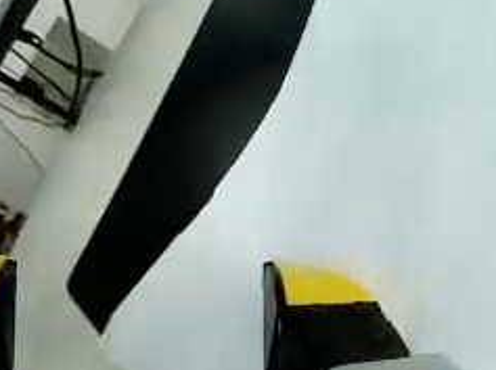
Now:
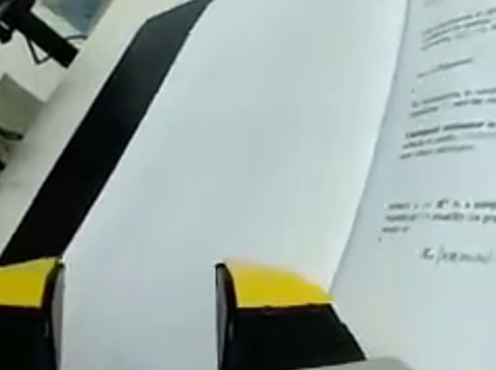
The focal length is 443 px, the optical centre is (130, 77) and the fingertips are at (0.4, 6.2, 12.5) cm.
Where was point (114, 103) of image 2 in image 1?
out of view
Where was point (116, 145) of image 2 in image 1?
[274, 39]
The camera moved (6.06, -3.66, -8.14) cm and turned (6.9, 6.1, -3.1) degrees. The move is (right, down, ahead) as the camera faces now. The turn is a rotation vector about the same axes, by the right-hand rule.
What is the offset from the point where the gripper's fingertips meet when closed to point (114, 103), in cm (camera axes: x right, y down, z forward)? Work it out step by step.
Same point in image 1: out of view, so can't triangulate
Depth by eye ≈ 36.2 cm
Right of the camera = (x - centre x) * depth / focal length = (114 - 130) * 36.2 / 443 = -1.3 cm
Down from the camera = (y - centre y) * depth / focal length = (103 - 77) * 36.2 / 443 = 2.1 cm
From the fingertips = (right, down, depth) - fingertips = (-1.3, 2.1, 36.2) - (0.4, 6.2, 12.5) = (-1.7, -4.1, 23.7) cm
Would closing now pinch that exact spot? no
